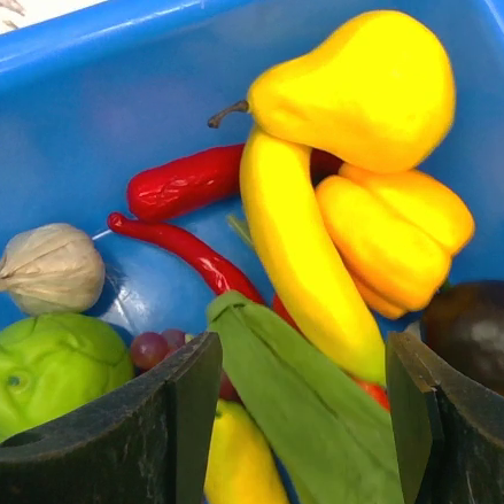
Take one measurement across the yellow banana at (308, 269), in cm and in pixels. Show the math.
True size ≈ 12.1 cm
Edge pixels: (255, 126), (347, 371)
Apparent size = √((347 − 255)² + (371 − 126)²) = 262 px
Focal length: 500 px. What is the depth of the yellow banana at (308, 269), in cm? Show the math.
Distance = focal length × true size / apparent size = 500 × 12.1 / 262 = 23.1 cm
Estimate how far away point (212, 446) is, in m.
0.208
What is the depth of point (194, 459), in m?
0.115
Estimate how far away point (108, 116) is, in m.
0.204
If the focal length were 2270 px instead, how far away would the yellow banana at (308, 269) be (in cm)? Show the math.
Distance = focal length × true size / apparent size = 2270 × 12.1 / 262 = 104.8 cm
